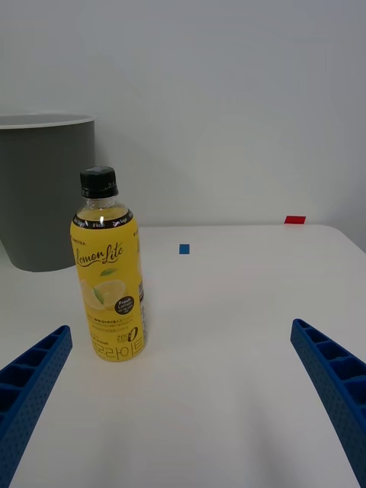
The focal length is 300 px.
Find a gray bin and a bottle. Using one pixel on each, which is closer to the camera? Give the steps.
Gray bin: pixel (41, 198), depth ≈ 42.8 cm
Bottle: pixel (110, 282), depth ≈ 27.8 cm
Compare the depths: 27.8 < 42.8
Answer: bottle
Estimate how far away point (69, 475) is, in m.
0.23
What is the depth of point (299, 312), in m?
0.40
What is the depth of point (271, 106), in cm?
54.4
